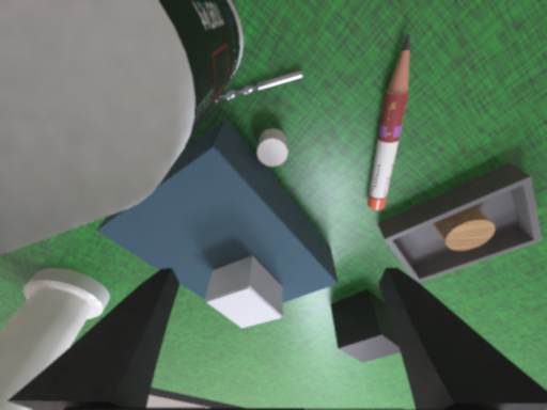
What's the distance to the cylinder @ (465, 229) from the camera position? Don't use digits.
twenty-one centimetres
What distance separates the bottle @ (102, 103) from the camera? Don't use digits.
four centimetres
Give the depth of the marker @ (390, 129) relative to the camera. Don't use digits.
seventeen centimetres
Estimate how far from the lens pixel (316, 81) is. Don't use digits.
seventeen centimetres
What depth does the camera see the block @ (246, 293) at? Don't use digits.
nineteen centimetres
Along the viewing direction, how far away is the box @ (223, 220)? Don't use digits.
eighteen centimetres
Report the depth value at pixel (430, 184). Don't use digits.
twenty-one centimetres
